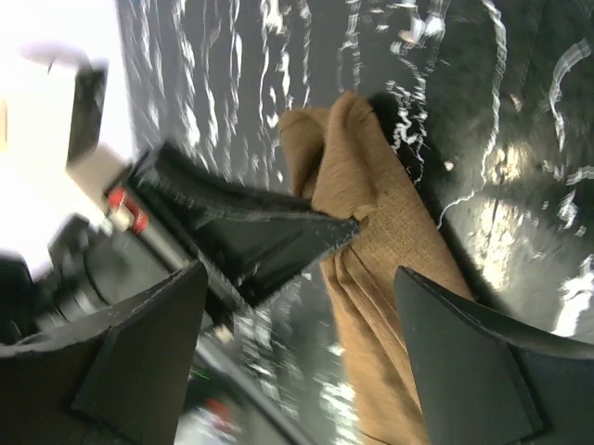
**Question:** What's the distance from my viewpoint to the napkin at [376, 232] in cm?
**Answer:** 21.5 cm

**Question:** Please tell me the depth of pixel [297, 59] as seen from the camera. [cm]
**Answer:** 27.3 cm

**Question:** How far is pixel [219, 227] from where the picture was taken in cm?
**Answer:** 18.8 cm

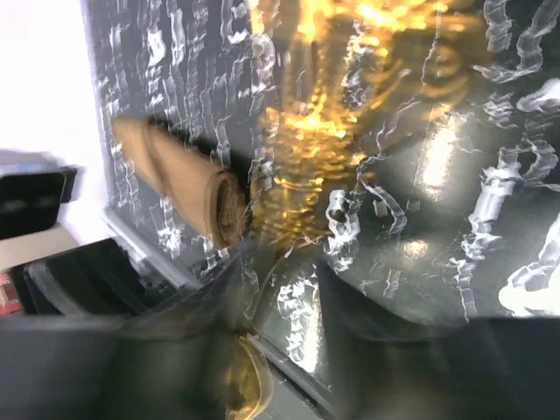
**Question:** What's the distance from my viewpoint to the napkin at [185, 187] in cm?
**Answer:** 37.6 cm

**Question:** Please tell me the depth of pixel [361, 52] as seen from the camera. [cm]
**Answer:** 22.2 cm

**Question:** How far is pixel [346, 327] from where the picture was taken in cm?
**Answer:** 7.6 cm

